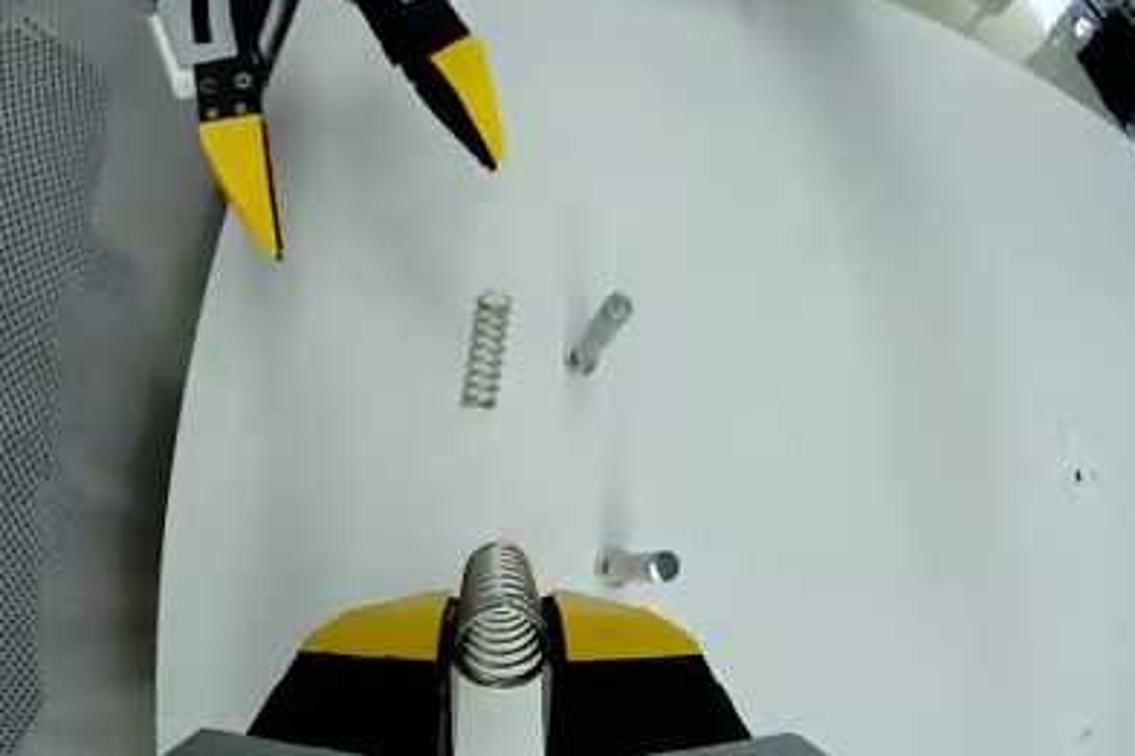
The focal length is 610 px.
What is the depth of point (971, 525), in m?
0.263
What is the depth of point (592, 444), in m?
0.266
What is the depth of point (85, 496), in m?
0.221
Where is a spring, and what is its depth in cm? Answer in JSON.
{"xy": [490, 328], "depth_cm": 28.1}
